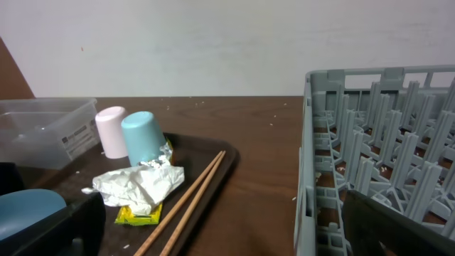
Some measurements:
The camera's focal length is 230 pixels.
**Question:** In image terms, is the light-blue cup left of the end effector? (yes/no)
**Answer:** Yes.

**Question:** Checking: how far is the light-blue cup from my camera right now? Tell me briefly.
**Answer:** Close to 377 millimetres.

